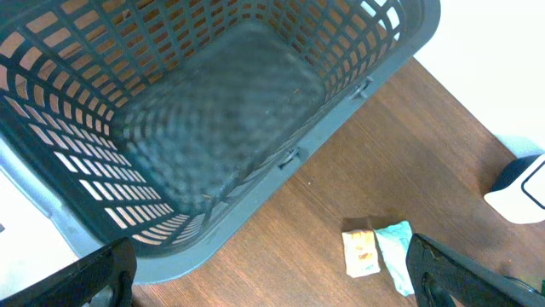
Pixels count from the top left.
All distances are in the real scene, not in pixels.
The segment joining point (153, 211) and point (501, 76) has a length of 66.0 cm.
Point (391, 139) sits 57.8 cm from the camera.
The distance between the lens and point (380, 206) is 54.2 cm.
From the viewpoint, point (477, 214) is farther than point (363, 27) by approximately 16.0 cm.
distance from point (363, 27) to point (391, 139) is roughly 25.7 cm
